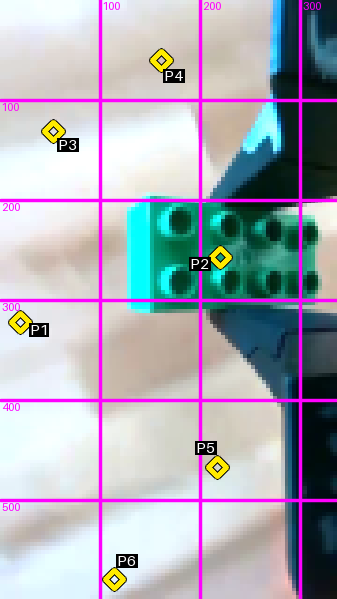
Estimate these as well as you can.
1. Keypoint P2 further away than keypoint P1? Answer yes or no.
no
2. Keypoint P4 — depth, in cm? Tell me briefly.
About 15.6 cm.
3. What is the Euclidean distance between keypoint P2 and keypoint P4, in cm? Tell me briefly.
Close to 12.9 cm.
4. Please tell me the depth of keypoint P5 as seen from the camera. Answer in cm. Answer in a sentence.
It's 16.3 cm away.
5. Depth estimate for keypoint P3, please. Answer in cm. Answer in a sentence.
That's 14.6 cm.
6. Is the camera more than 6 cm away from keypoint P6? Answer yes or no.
yes
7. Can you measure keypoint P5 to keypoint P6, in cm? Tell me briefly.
7.5 cm or so.
